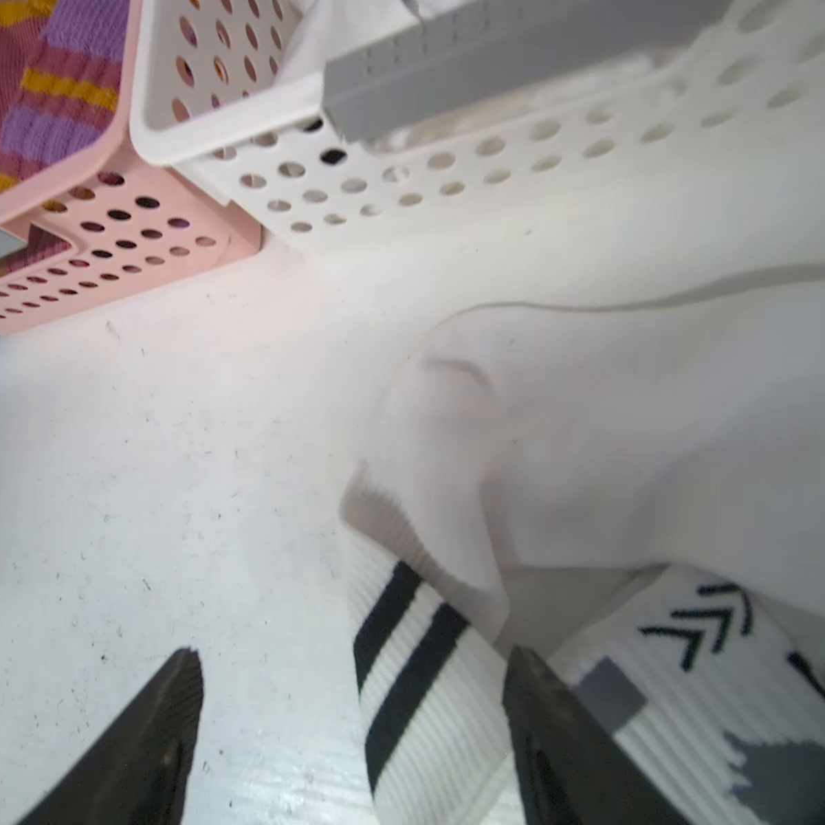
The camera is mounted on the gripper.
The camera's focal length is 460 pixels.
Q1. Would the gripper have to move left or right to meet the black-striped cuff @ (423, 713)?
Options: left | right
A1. right

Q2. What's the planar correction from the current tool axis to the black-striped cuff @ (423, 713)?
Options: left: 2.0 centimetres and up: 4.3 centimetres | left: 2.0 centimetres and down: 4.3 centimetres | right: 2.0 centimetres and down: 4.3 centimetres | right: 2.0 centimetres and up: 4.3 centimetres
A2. right: 2.0 centimetres and down: 4.3 centimetres

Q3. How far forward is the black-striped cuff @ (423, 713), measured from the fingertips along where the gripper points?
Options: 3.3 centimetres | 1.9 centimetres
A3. 1.9 centimetres

